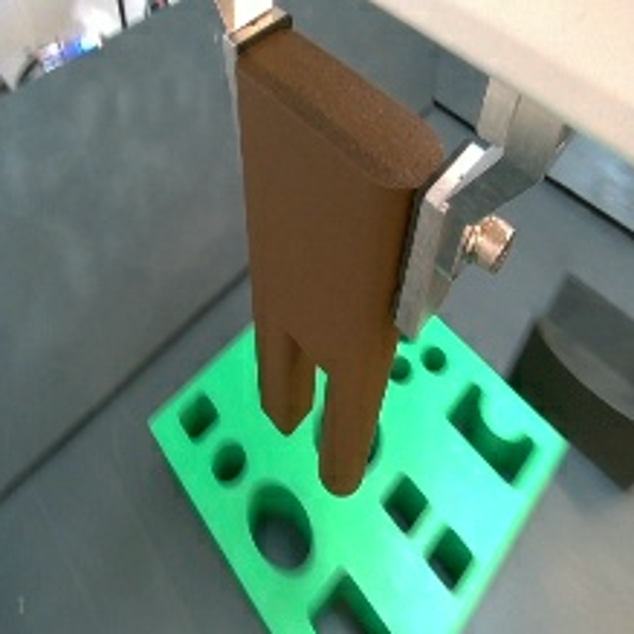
Can you tell how far the point at (348,18) is from the camera? Reply in plain English.
The depth is 55.3 centimetres.
Estimate the distance between the camera and the point at (351,13). Reply in plain English.
55.3 centimetres from the camera.
What's the straight distance from the point at (351,13) over to the point at (192,534)? Reply in plain English.
My estimate is 47.5 centimetres.
The point at (340,343) closer than the point at (618,366)? Return a boolean.
true
What's the depth to the point at (539,374)? Reply in plain English.
Roughly 40.3 centimetres from the viewpoint.
Give me the range from the camera to the point at (163,24). Reply in plain English.
Its depth is about 42.2 centimetres.
Give the depth of the point at (192,534) relative to the camera. Reply in plain English.
The point at (192,534) sits about 36.7 centimetres away.
